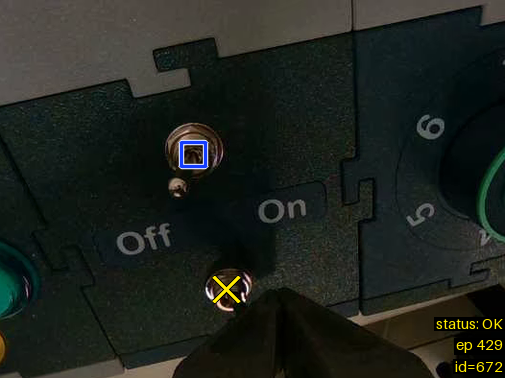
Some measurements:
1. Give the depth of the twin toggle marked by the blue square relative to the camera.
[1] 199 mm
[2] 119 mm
2
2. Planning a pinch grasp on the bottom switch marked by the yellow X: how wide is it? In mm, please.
17 mm
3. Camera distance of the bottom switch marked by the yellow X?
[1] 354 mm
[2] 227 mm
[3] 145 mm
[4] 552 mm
3
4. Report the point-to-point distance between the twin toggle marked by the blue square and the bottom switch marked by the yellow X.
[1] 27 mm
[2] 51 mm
2
